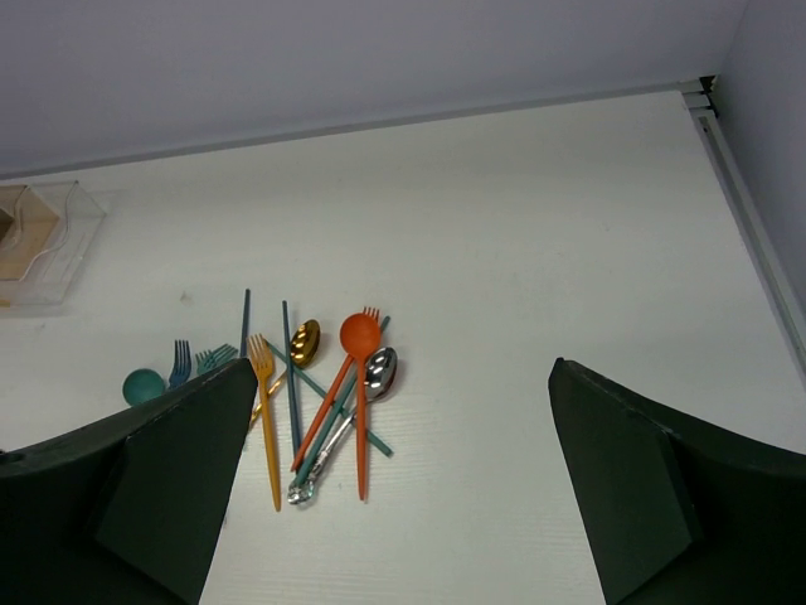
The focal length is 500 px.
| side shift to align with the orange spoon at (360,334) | 40 millimeters left |
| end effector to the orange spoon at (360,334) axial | 218 millimeters |
